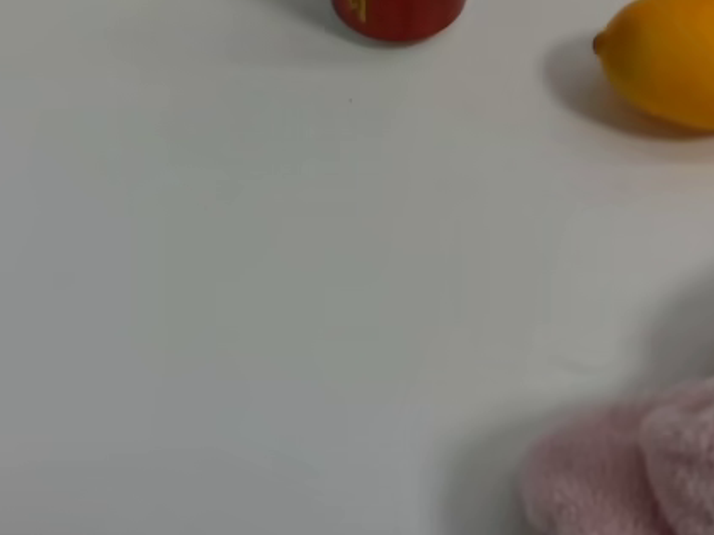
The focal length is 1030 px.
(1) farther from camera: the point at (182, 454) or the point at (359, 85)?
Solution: point at (359, 85)
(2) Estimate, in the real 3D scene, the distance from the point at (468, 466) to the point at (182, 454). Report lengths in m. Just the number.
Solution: 0.097
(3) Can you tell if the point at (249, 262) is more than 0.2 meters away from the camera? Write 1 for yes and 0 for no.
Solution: 1
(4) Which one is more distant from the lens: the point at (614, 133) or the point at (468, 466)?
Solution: point at (614, 133)
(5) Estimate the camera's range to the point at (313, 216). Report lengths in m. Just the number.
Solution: 0.416
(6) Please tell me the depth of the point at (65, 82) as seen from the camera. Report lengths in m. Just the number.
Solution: 0.470
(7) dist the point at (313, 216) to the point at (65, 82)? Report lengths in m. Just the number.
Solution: 0.143
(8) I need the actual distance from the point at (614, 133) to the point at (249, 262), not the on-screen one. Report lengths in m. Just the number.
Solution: 0.164
